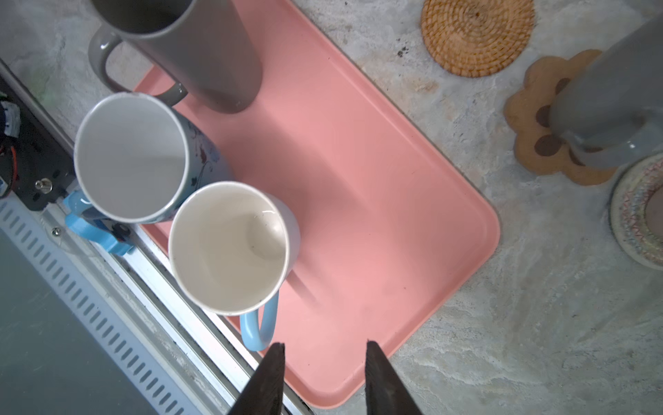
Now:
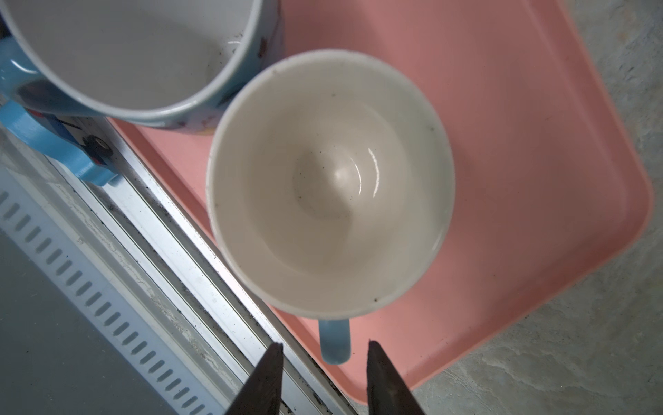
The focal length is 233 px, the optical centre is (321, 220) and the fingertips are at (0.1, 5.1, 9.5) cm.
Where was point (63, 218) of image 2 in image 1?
[97, 280]
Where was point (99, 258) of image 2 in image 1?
[119, 307]
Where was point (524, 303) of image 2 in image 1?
[431, 306]
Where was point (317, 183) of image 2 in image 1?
[263, 235]
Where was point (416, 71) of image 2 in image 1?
[322, 153]
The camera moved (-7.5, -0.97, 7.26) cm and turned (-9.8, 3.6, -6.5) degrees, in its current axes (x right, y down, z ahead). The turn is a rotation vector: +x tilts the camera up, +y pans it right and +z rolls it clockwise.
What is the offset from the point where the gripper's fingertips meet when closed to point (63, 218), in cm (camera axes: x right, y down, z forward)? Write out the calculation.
Same point in image 1: (97, 280)
Lens distortion: small
Without the rotation = (97, 280) rotated by (9.8, -3.6, 6.5) degrees = (69, 214)
Shift in x = 69 - 63 = 6 px, too small to triangulate
Depth: about 19.1 cm
Right of the camera = (x - centre x) * depth / focal length = (63 - 321) * 19.1 / 233 = -21.1 cm
Down from the camera = (y - centre y) * depth / focal length = (218 - 220) * 19.1 / 233 = -0.2 cm
Offset = (right, down, depth) - fingertips = (-21.1, -0.2, 19.1) - (0.1, 5.1, 9.5) = (-21.2, -5.3, 9.6) cm
Between the fingers? no
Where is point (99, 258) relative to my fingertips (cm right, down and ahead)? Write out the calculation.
Same point in image 1: (119, 307)
Lens distortion: small, but non-square pixels can throw off triangulation
Depth: about 19.7 cm
Right of the camera: about -18.8 cm
Down from the camera: about 3.0 cm
Offset = (right, down, depth) - fingertips = (-18.8, 3.0, 19.7) - (0.1, 5.1, 9.5) = (-18.9, -2.1, 10.2) cm
Between the fingers? no
